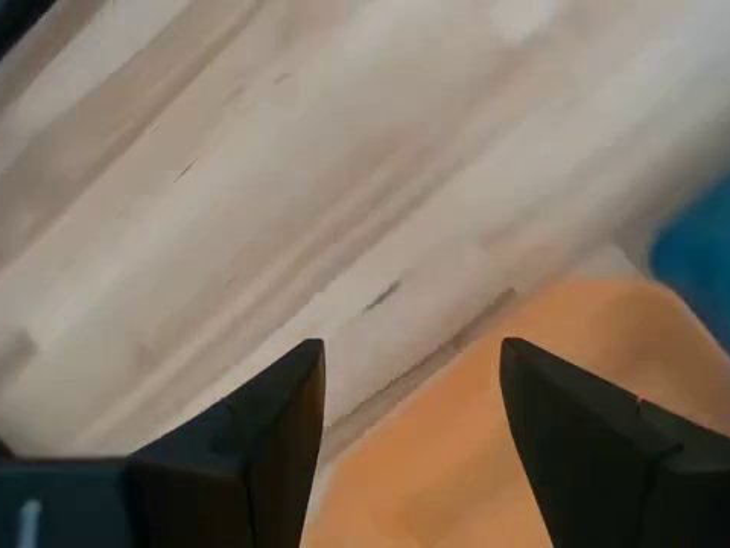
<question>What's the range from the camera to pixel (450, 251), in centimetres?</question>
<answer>23.6 centimetres</answer>
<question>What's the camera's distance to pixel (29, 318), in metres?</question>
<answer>0.249 metres</answer>
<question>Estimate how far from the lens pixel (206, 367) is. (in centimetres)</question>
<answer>25.0 centimetres</answer>
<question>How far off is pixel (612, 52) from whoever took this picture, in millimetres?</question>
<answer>219 millimetres</answer>
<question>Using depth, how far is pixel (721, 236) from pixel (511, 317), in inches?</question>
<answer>4.1 inches</answer>
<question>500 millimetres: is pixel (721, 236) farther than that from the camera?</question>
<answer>nope</answer>
